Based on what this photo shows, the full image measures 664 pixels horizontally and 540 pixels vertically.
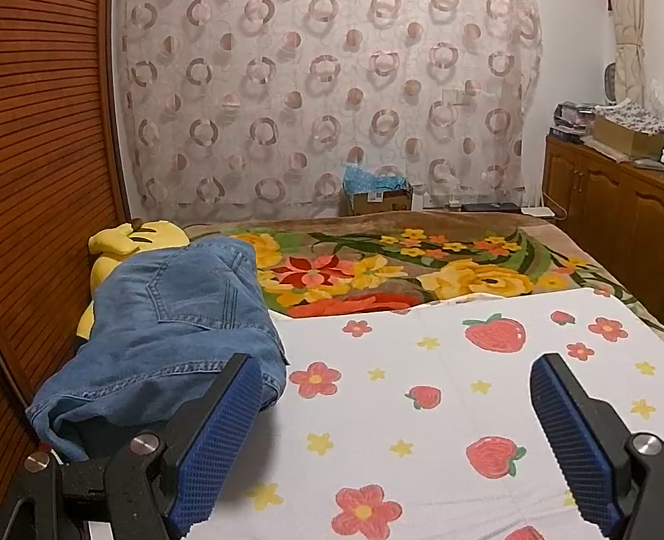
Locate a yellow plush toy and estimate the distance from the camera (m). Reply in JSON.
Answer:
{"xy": [137, 240], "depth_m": 1.021}

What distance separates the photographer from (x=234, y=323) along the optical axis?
35.2cm

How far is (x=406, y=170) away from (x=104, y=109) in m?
1.47

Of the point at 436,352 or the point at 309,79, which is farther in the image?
the point at 309,79

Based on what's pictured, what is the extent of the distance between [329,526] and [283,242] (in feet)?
3.72

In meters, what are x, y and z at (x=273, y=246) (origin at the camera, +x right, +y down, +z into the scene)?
(-0.189, -0.073, 1.334)

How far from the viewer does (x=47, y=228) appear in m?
0.78

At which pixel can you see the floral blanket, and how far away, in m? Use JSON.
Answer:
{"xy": [406, 267], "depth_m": 1.177}

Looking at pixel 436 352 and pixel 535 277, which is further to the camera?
pixel 535 277

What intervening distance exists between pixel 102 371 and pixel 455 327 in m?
0.38

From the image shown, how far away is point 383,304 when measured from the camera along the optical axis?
39.76 inches

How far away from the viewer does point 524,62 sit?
1.81 metres

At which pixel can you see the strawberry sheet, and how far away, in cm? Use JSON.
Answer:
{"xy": [440, 409], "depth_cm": 36.5}

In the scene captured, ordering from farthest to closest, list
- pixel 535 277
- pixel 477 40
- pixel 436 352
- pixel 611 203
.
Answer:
pixel 477 40 > pixel 611 203 > pixel 535 277 > pixel 436 352

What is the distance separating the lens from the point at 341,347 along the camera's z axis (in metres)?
0.46

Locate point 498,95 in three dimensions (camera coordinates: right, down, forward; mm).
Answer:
(830, -900, 1882)

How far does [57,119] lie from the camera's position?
78.9 centimetres

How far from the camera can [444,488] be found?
287 millimetres

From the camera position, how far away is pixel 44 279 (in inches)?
30.02

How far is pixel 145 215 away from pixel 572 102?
2427 millimetres

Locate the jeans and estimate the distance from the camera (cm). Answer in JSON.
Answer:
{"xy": [164, 334], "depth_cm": 32.8}
